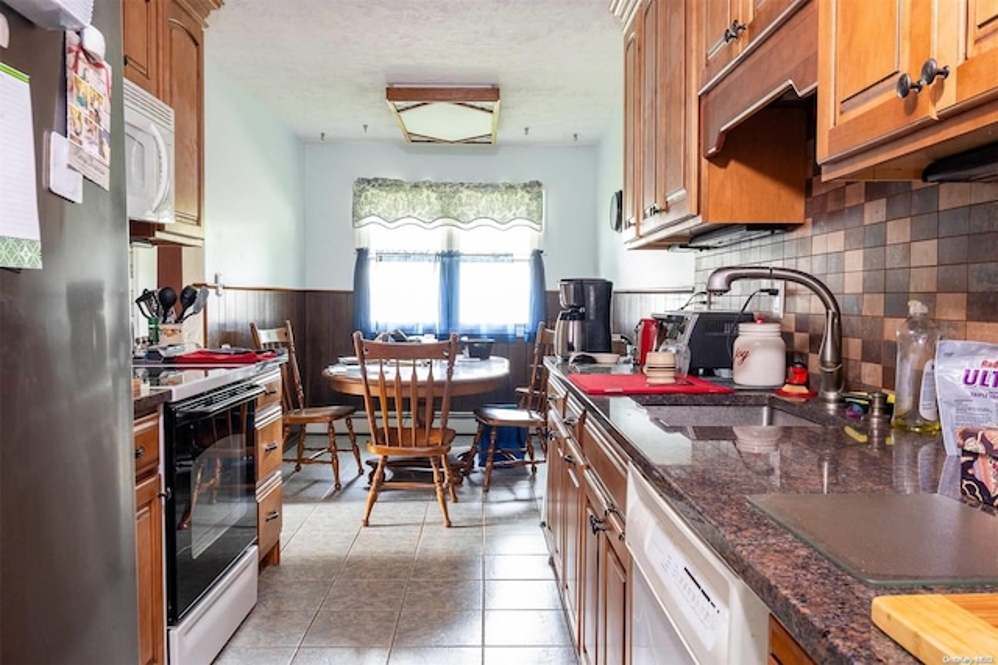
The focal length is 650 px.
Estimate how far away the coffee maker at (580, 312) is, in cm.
299.4
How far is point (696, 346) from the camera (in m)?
2.12
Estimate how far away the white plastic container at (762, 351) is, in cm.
184.4
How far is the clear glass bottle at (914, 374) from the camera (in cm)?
127.0
